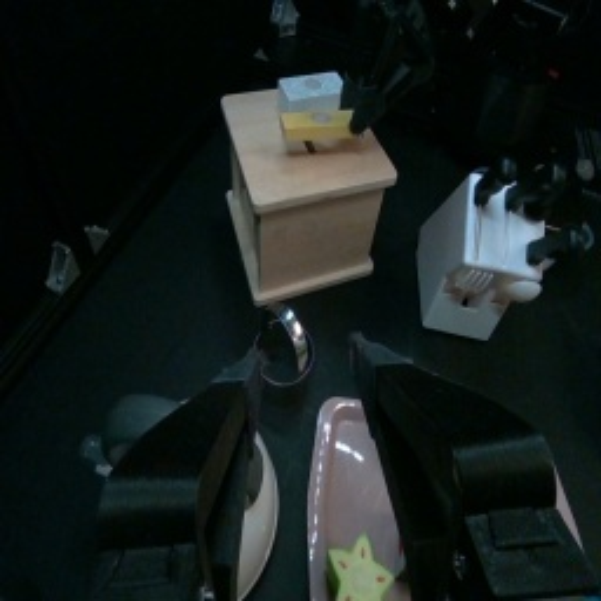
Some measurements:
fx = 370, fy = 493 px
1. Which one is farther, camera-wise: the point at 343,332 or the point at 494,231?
The point at 343,332.
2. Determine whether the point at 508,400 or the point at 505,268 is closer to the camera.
The point at 505,268.
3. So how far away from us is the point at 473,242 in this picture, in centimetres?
Approximately 34.1 centimetres.
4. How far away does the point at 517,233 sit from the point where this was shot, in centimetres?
Approximately 34.5 centimetres.
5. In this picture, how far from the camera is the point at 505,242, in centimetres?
Approximately 34.2 centimetres.
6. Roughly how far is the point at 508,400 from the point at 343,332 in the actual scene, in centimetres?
Approximately 18.4 centimetres.
